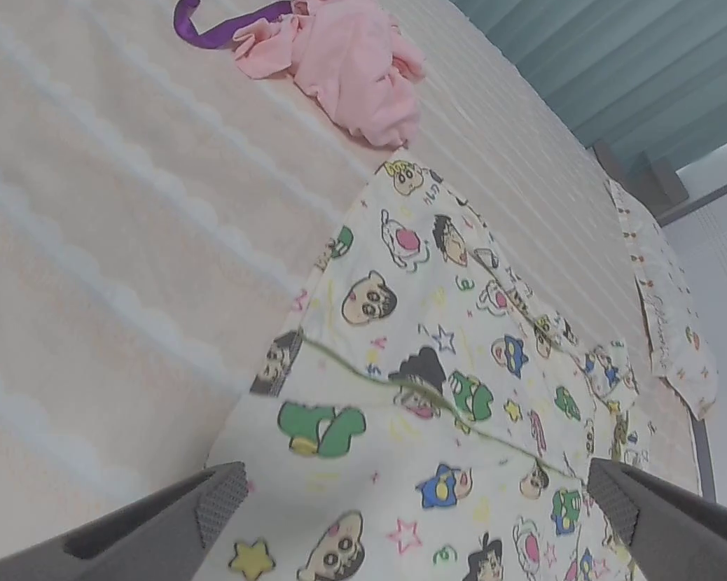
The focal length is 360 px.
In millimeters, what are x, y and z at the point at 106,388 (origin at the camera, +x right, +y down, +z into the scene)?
(-129, 48, 160)

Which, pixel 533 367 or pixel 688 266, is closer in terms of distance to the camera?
pixel 533 367

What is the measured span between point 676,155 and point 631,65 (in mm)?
527

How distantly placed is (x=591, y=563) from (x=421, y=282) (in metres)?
0.36

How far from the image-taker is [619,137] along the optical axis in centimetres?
135.6

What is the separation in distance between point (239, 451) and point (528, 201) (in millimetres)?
561

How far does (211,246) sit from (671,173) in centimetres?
188.4

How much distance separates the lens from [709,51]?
88.6cm

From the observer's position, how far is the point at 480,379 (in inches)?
11.90

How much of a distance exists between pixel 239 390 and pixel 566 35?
1651 mm

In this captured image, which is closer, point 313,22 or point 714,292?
point 313,22

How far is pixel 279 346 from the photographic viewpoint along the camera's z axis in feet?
0.72

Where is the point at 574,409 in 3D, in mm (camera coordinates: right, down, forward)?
(249, 144, 376)

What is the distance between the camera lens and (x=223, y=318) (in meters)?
0.21

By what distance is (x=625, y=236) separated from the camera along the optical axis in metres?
0.91

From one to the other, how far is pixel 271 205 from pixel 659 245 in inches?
44.16

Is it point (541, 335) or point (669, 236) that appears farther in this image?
point (669, 236)

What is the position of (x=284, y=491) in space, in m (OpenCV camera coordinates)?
(-0.046, 0.109, 0.184)

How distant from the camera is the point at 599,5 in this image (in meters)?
0.97

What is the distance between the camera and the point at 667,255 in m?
0.91

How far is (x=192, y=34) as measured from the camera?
0.899ft

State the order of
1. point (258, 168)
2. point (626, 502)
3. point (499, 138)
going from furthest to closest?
point (499, 138) > point (258, 168) > point (626, 502)

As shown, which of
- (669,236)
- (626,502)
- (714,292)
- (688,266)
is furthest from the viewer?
(669,236)
